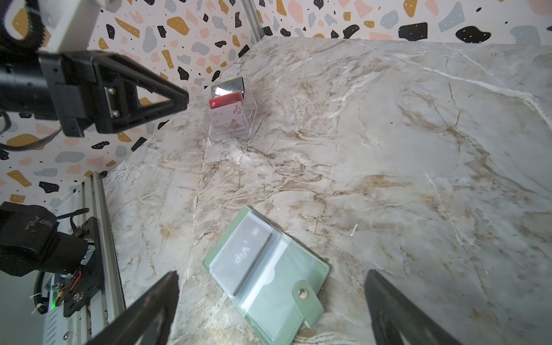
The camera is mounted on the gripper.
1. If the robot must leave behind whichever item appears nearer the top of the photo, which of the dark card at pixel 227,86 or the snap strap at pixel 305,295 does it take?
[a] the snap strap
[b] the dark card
[a]
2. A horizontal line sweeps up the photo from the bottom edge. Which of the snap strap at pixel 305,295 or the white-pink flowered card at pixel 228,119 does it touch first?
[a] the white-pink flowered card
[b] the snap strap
[b]
